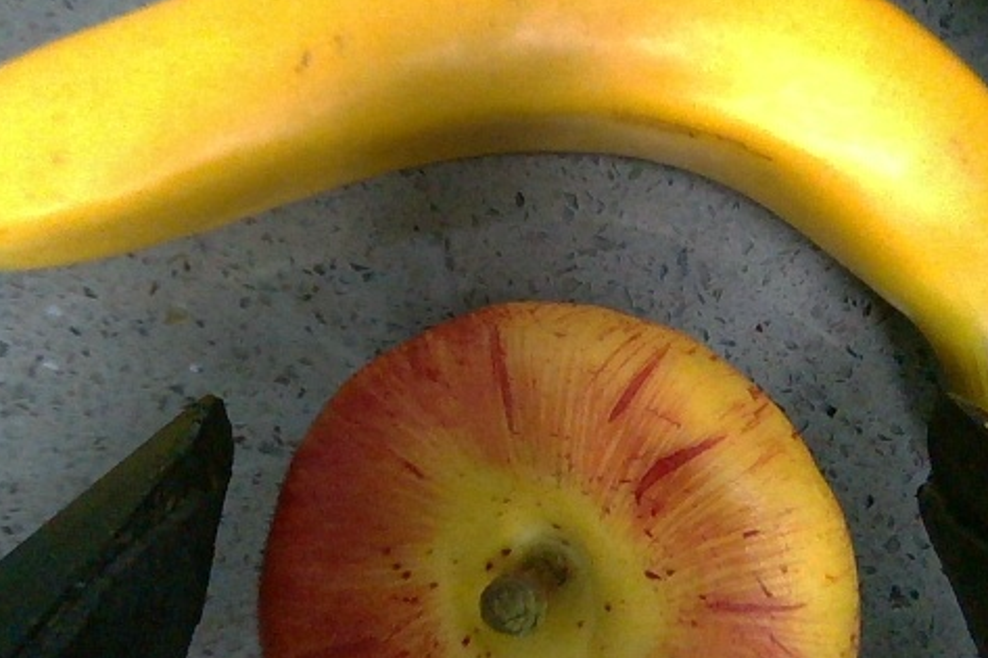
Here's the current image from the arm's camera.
With a dark bar growing down from the image's top, would the banana @ [512, 76] stay uncovered longer than the apple @ [560, 537]?
=> no
Printing this photo line by line beginning at the top, would the apple @ [560, 537] start printing later than the banana @ [512, 76]?
=> yes
